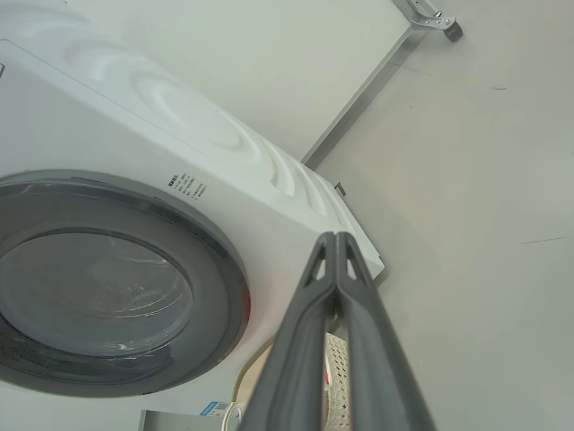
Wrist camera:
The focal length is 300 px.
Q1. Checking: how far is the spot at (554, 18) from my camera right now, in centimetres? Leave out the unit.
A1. 59.0

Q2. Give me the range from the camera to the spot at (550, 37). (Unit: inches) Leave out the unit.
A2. 22.6

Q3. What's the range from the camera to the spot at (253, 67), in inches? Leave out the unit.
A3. 39.5

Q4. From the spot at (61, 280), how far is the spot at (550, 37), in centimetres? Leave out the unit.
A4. 107.6

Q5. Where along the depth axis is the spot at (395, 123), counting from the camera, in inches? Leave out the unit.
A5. 35.8

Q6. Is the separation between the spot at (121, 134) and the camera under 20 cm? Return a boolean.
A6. False

